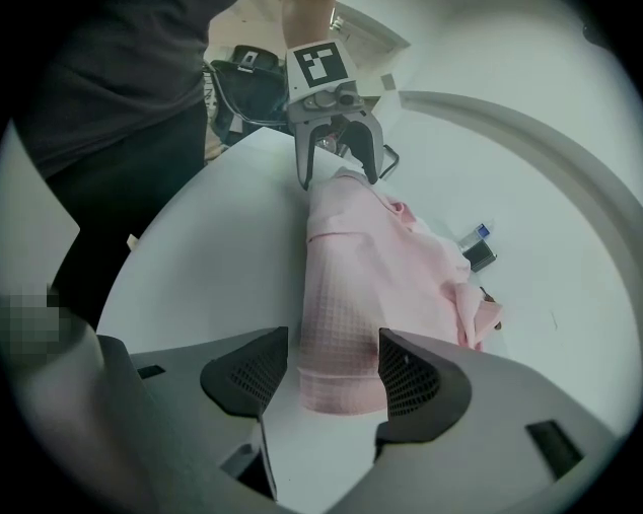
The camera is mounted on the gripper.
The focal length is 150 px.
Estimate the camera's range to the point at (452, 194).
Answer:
0.684 m.
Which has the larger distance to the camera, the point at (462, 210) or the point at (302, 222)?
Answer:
The point at (462, 210).
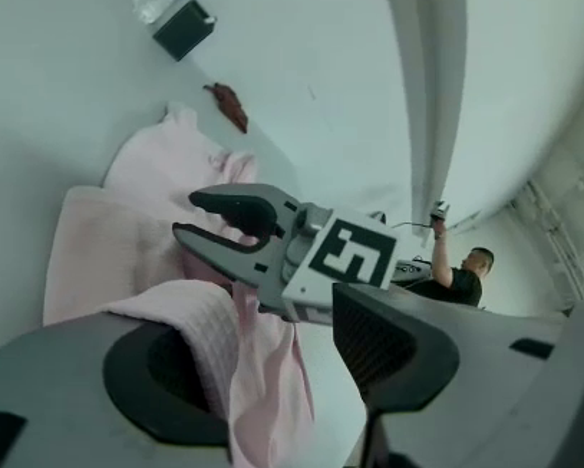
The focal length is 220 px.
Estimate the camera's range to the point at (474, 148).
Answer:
0.855 m.
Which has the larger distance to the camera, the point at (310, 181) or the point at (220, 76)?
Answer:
The point at (310, 181).
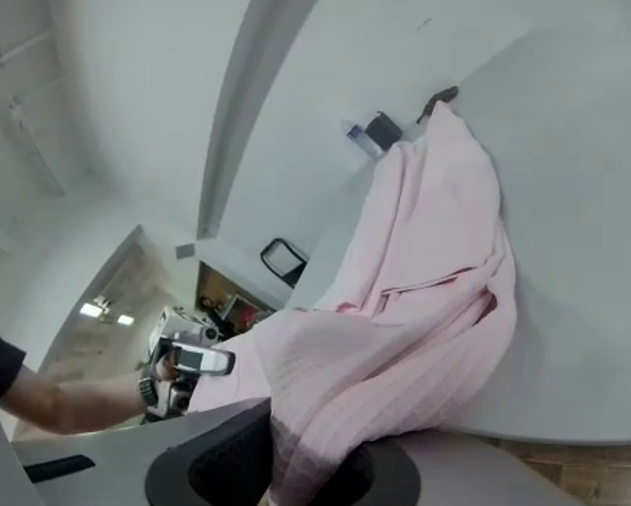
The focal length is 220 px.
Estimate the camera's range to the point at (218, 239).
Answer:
2.092 m.
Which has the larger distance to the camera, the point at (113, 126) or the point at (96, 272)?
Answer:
The point at (96, 272).
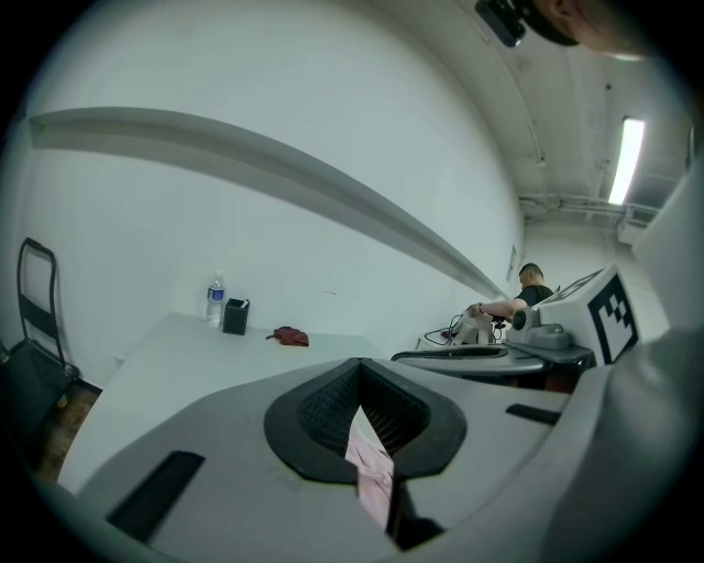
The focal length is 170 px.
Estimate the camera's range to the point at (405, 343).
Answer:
1.165 m.
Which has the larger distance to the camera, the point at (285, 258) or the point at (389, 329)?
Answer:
The point at (389, 329).
